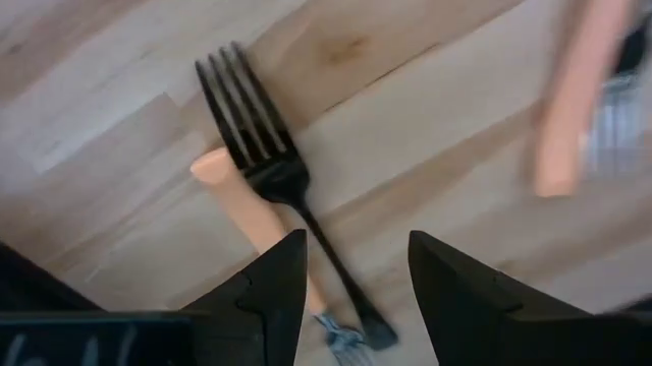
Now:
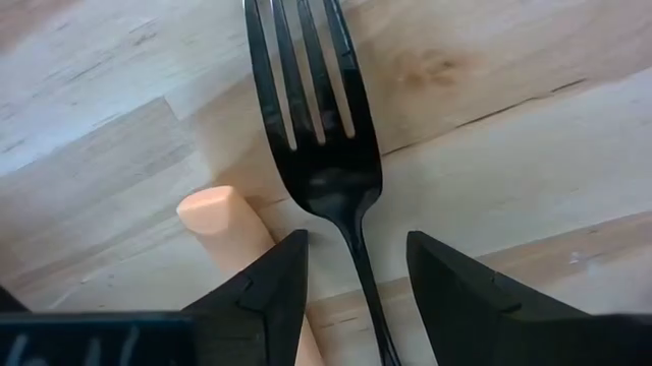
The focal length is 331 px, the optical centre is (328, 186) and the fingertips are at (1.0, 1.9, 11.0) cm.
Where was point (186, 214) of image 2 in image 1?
[199, 169]
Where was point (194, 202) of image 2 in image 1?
[201, 161]
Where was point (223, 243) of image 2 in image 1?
[225, 191]
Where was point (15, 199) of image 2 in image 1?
[54, 191]
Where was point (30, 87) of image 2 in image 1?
[63, 98]
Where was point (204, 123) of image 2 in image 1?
[197, 106]
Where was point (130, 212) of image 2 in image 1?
[148, 185]
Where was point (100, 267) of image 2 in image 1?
[127, 235]
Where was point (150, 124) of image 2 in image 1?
[156, 113]
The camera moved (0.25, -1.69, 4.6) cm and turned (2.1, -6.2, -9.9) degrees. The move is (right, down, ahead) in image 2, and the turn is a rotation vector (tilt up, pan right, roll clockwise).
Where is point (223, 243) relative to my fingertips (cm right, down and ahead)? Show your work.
In image 1: (225, 191)
Lens distortion: small
Without the rotation = (225, 191) rotated by (-2.1, 6.2, 9.9) degrees = (263, 189)
Parallax in y = 189 - 243 = -54 px
Pixels from centre = 189 - 186 = 3 px
Depth = (focal length · move down - pixels from centre · move ahead) / parallax = (331 · (-1.69) - 3 · 4.6) / (-54) = (-559.39 - 13.8) / (-54) = -573.19 / (-54) = 10.6 cm
Right of the camera = (x - centre x) · depth / focal length = (223 - 328) · 10.6 / 331 = -3.4 cm
Down from the camera = (y - centre y) · depth / focal length = (243 - 186) · 10.6 / 331 = 1.8 cm
From the fingertips = (right, down, depth) - fingertips = (-3.4, 1.8, 10.6) - (1.0, 1.9, 11.0) = (-4.4, -0.1, -0.4) cm
Between the fingers? maybe
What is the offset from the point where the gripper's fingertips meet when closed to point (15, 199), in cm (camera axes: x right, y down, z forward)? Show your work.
In image 1: (54, 191)
Lens distortion: small
Without the rotation = (54, 191) rotated by (-2.1, 6.2, 9.9) degrees = (112, 162)
Parallax in x = 112 - 15 = 97 px
Pixels from centre = 112 - 328 = -216 px
Depth = (focal length · move right - pixels from centre · move ahead) / parallax = (331 · 0.25 - (-216) · 4.6) / 97 = (82.75 - (-993.6)) / 97 = 1076.35 / 97 = 11.1 cm
Right of the camera = (x - centre x) · depth / focal length = (15 - 328) · 11.1 / 331 = -10.5 cm
Down from the camera = (y - centre y) · depth / focal length = (199 - 186) · 11.1 / 331 = 0.4 cm
From the fingertips = (right, down, depth) - fingertips = (-10.5, 0.4, 11.1) - (1.0, 1.9, 11.0) = (-11.5, -1.5, 0.1) cm
Between the fingers? no
